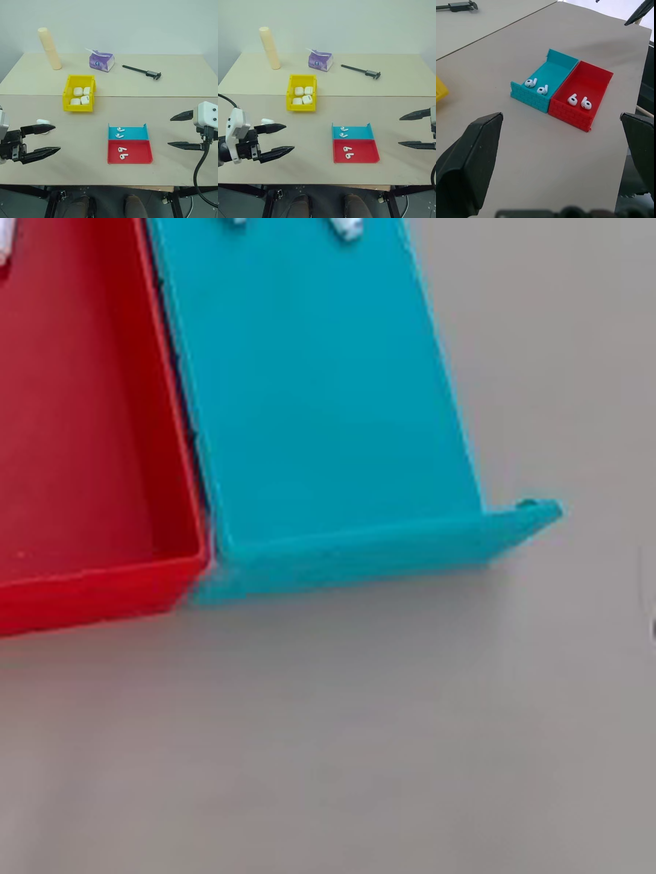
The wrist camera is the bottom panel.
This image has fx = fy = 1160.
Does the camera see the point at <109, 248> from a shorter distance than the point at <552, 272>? Yes
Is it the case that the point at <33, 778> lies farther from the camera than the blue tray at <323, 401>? No
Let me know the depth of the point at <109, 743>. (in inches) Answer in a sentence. Measured from the camera, the point at <109, 743> is 8.6 inches away.
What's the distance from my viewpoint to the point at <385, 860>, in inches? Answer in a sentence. The z-distance from the camera to the point at <385, 860> is 9.0 inches.
